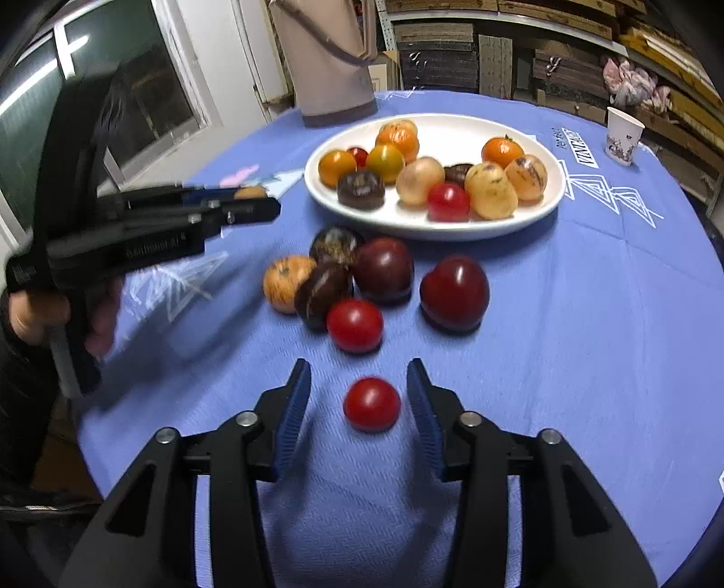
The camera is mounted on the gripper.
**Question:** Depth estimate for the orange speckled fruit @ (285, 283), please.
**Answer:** 17.2 cm.

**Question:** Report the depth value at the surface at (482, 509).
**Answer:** 4.3 cm.

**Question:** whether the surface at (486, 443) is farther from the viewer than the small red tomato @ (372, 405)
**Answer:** No.

